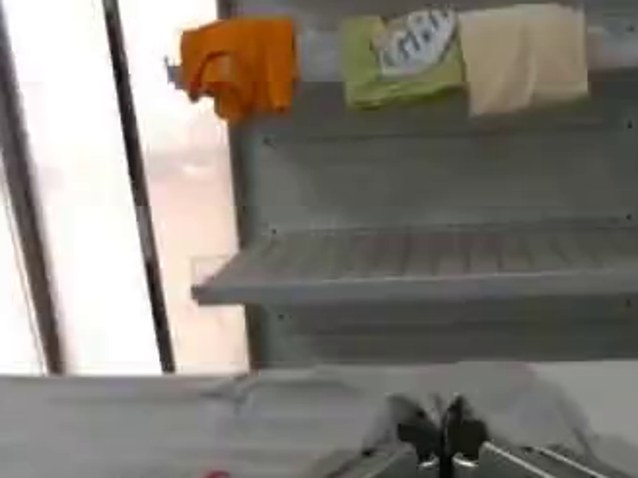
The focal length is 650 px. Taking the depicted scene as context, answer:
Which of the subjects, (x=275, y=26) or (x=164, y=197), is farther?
(x=164, y=197)

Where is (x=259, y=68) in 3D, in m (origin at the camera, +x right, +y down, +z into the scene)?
(-0.088, -0.264, 1.062)

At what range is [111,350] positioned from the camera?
193.2 centimetres

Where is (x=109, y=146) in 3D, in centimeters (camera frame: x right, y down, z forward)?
(-53.3, -23.5, 180.9)

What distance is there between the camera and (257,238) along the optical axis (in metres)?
1.508

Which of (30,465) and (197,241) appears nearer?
(30,465)

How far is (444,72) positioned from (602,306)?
677 millimetres

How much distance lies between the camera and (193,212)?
69.40 inches

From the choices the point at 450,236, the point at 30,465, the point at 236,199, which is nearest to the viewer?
the point at 30,465

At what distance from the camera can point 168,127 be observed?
173.9 cm

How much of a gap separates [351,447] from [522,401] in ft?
0.455

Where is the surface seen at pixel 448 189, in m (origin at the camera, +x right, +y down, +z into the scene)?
(0.286, -0.109, 1.407)

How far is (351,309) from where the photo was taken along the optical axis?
4.834 feet

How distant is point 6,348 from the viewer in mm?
2034

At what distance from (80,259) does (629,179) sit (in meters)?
1.450

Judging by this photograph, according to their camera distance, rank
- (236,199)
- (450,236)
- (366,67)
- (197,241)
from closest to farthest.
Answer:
(366,67) < (450,236) < (236,199) < (197,241)

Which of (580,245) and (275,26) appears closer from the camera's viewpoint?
(275,26)

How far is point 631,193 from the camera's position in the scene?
132.6 centimetres

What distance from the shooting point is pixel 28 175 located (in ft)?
6.223

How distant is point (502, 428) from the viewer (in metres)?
0.432

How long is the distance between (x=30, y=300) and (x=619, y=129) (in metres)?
1.629

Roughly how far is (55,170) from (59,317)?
16.49 inches

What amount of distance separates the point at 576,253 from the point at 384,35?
20.00 inches
